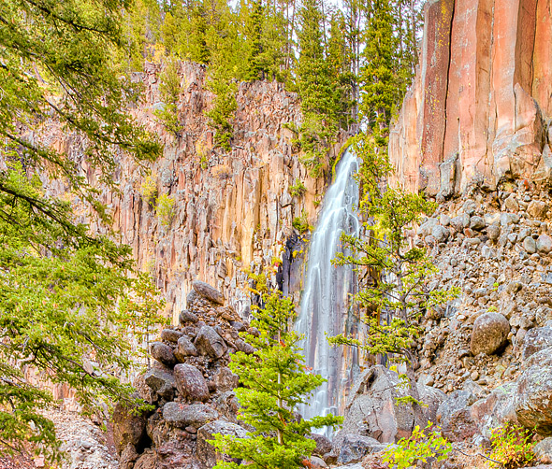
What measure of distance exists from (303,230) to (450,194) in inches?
448

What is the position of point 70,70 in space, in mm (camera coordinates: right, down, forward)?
(-3218, -2586, 8542)

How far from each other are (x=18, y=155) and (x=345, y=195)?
19827 millimetres

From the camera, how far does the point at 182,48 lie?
39.8 metres

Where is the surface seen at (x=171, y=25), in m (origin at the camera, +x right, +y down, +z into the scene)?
(-8.52, -17.16, 44.03)

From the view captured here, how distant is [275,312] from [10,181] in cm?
436

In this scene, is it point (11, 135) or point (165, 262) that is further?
point (165, 262)

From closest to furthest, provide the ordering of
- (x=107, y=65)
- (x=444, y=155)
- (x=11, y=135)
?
(x=11, y=135) < (x=107, y=65) < (x=444, y=155)

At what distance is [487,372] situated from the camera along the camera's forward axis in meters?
12.7

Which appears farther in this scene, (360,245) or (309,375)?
(360,245)

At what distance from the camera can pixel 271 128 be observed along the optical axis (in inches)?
1292

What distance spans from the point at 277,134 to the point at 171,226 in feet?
29.7

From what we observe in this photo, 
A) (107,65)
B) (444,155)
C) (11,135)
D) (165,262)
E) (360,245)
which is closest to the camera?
(11,135)

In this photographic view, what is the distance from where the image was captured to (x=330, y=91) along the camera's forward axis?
29.8 metres

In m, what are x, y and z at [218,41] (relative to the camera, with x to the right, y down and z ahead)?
(-4.19, -14.14, 39.19)

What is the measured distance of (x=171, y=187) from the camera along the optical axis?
35886 millimetres

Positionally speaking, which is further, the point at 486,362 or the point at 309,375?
the point at 486,362

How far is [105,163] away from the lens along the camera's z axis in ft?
32.4

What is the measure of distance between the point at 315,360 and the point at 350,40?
21.2m

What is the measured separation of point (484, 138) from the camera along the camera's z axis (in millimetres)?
16733

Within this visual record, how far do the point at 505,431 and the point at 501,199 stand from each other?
10034mm

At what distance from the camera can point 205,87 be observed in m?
37.8

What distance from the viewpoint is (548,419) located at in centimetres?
673
